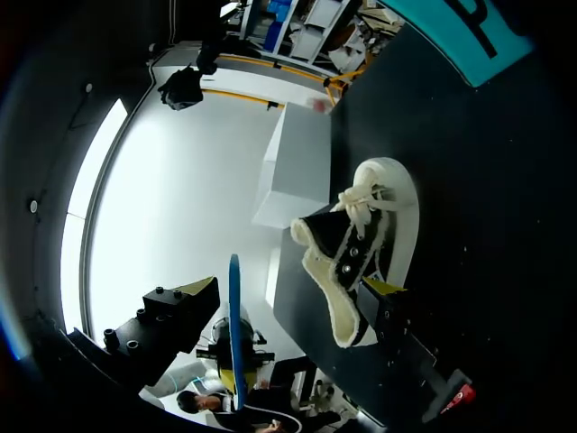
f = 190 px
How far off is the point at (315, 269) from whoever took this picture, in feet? 0.8
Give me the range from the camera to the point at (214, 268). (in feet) 4.8
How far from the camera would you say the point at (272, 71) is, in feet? 5.6
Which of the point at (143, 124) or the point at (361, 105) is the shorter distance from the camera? point at (361, 105)
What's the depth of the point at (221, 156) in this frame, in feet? 5.4
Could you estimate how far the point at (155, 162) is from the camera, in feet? 4.8
